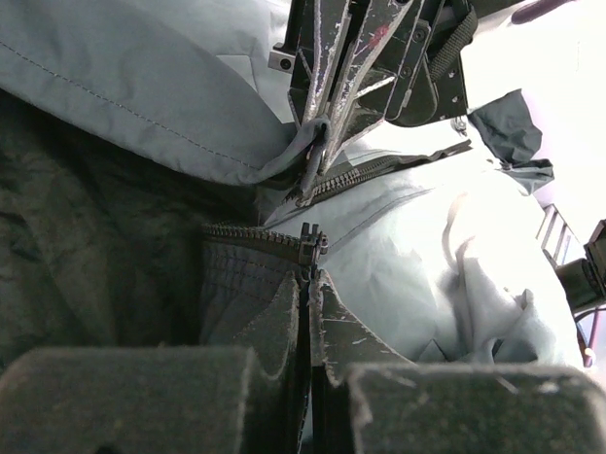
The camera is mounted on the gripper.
The distance between the lens and the point at x=573, y=227 is 808 mm.
The distance between the lens and the slider at x=309, y=240 is 145 mm.
The distance between the lens and the dark zipper at x=366, y=171 is 387 mm.
The distance between the lens and the point at x=492, y=160 is 614 mm.
The distance between the lens and the point at x=304, y=28 is 208 mm.
The distance between the lens and the point at x=236, y=97 is 188 mm.
